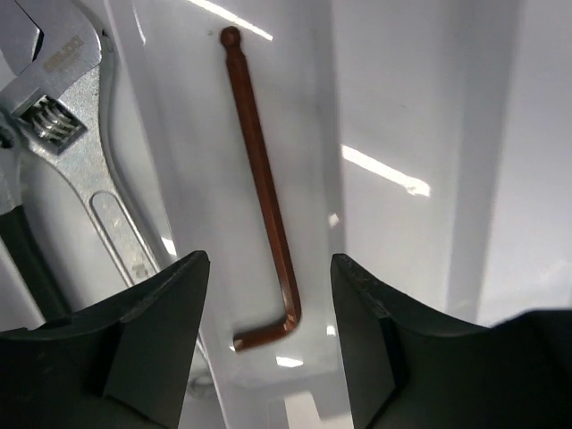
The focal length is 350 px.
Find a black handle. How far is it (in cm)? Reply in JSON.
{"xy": [16, 236], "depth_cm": 16.9}
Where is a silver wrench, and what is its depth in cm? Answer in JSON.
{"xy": [58, 93], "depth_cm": 14.4}
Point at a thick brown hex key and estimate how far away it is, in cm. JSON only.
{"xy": [263, 335], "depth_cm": 21.6}
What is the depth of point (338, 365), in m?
0.24
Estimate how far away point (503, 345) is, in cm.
4.1
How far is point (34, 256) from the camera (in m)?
0.17
